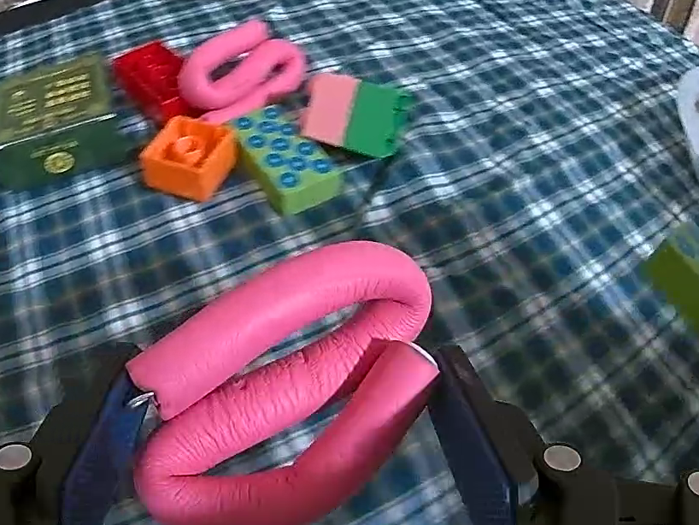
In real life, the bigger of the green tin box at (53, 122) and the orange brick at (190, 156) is the green tin box.
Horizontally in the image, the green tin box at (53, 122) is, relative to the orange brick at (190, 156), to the left.
